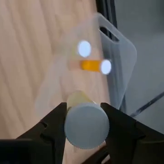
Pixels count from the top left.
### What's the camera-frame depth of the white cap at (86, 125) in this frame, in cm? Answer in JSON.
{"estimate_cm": 8.0}

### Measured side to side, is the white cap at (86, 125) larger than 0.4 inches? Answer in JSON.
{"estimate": true}

